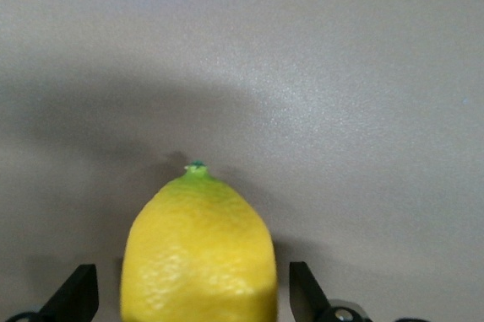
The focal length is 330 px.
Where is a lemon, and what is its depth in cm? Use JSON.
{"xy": [199, 286], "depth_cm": 9.9}
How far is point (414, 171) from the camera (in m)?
0.15
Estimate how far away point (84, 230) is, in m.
0.15
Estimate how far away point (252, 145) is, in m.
0.15
